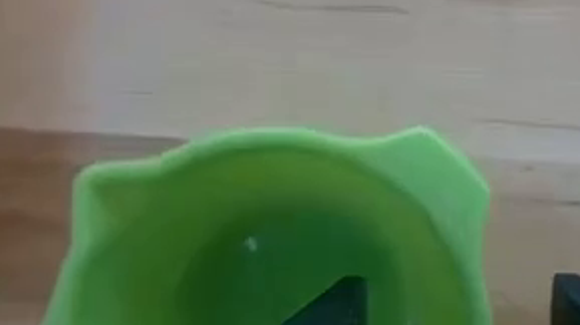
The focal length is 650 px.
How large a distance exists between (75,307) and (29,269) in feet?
0.14

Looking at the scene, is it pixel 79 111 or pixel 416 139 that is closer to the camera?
pixel 416 139

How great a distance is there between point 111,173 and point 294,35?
0.05 meters

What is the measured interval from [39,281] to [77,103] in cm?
3.7

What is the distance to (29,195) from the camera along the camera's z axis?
0.14 metres

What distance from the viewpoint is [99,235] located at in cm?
10.4

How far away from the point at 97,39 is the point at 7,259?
0.05m

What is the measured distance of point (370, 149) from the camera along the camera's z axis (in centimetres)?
9.7

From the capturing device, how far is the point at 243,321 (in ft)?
0.43

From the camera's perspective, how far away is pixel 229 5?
0.440 ft

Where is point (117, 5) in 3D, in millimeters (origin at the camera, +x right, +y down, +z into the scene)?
(-33, -31, 137)

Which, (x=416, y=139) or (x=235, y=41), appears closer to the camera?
(x=416, y=139)

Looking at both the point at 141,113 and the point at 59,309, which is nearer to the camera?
the point at 59,309

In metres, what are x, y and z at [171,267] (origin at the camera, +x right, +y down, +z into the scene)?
(-0.021, 0.019, 0.121)

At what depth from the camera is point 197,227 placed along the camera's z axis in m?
0.12

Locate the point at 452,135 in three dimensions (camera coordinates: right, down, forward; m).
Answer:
(0.033, -0.006, 0.128)

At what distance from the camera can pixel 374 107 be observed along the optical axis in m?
0.13

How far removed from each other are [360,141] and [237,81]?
4.4 centimetres

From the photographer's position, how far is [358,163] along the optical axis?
9.7 cm

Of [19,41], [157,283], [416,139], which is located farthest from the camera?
[19,41]

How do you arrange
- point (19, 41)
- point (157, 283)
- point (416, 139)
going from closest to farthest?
point (416, 139), point (157, 283), point (19, 41)

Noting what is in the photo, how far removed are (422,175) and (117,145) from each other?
0.07 metres

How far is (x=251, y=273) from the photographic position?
0.13 metres
